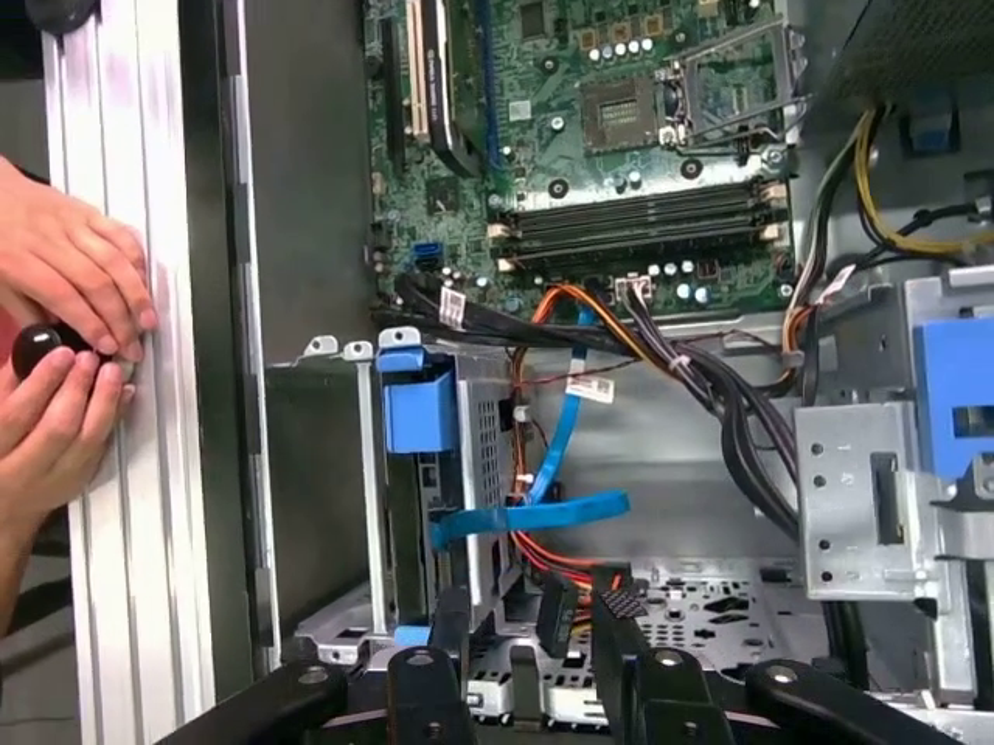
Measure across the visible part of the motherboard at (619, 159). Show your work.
Physical size ≈ 25.0 cm
Opposite edges: (371, 159), (789, 159)
Apparent size = 789 − 371 = 418 px
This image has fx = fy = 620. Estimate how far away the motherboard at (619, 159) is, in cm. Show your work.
Distance from the camera = focal length × physical size ÷ apparent size = 620 × 25.0 ÷ 418 = 37.1 cm
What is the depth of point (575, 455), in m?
0.381
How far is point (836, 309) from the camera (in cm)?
24.2
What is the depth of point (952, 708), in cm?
18.0
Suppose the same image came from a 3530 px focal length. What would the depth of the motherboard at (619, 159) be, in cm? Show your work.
Distance from the camera = focal length × physical size ÷ apparent size = 3530 × 25.0 ÷ 418 = 211.1 cm
